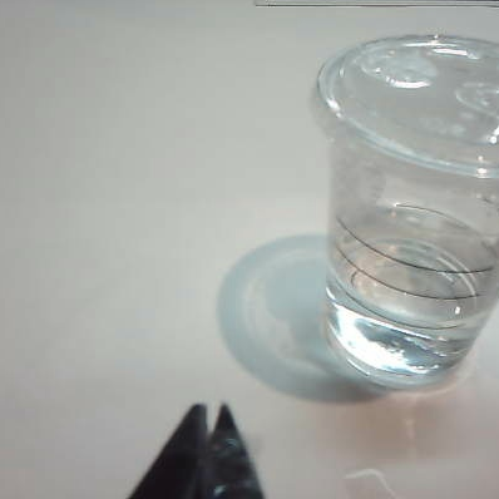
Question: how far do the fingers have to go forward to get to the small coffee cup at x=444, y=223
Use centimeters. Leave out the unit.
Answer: 9.0

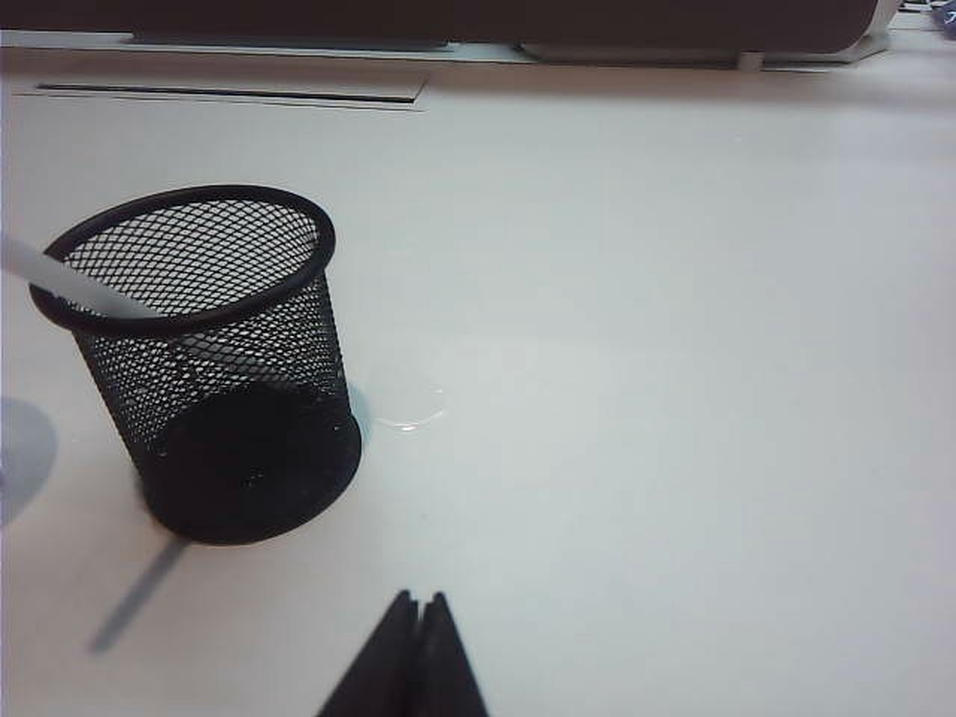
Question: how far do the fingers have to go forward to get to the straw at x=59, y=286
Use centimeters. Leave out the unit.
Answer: 8.8

